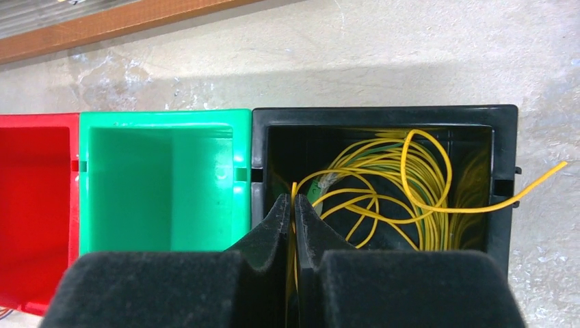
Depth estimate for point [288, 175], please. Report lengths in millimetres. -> 185 mm
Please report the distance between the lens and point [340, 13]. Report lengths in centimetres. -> 21.9 cm
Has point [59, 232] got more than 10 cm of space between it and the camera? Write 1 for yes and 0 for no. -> 1
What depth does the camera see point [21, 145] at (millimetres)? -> 246 mm
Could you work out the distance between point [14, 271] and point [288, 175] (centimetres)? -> 27.5 cm
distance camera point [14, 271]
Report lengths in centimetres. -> 26.3 cm
